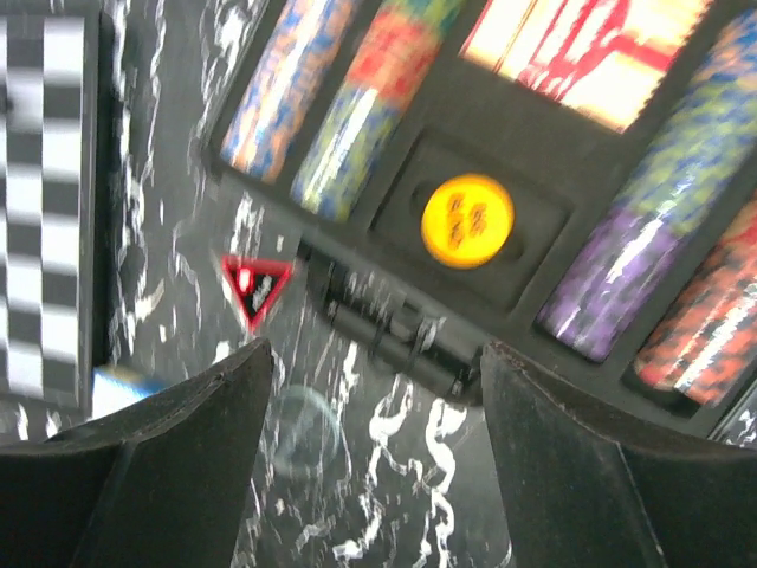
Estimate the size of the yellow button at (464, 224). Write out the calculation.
Real size ≈ 5.2 cm
Endpoints: (442, 262), (491, 180)
Size in pixels = √((491 − 442)² + (262 − 180)²) = 96 px
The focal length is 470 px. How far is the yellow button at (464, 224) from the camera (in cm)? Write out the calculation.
Depth = focal length × real size / size in pixels = 470 × 5.2 / 96 = 25.5 cm
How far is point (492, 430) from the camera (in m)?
0.131
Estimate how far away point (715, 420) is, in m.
0.230
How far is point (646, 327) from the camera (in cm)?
23.0
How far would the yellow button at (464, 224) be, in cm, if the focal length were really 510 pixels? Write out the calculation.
Depth = focal length × real size / size in pixels = 510 × 5.2 / 96 = 27.6 cm
